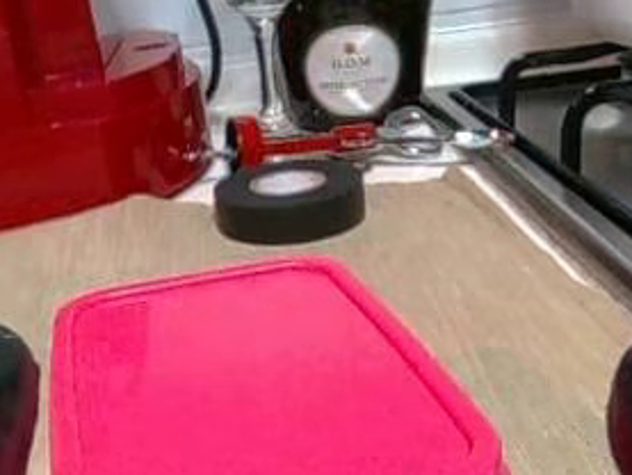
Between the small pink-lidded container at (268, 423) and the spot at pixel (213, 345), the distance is 0.029 m.
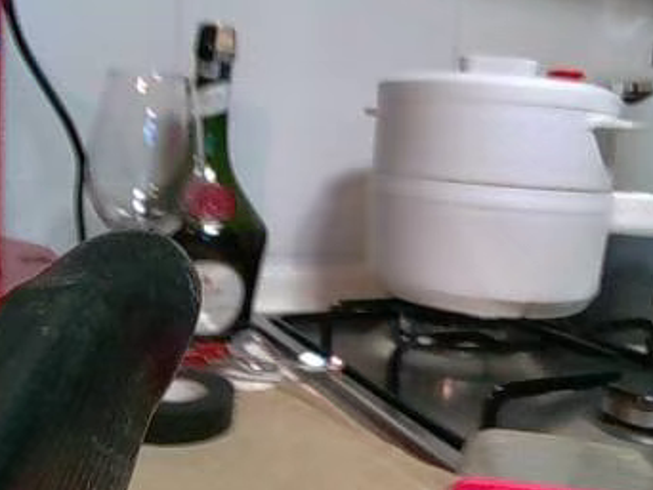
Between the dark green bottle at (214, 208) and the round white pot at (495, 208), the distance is 0.209 m.
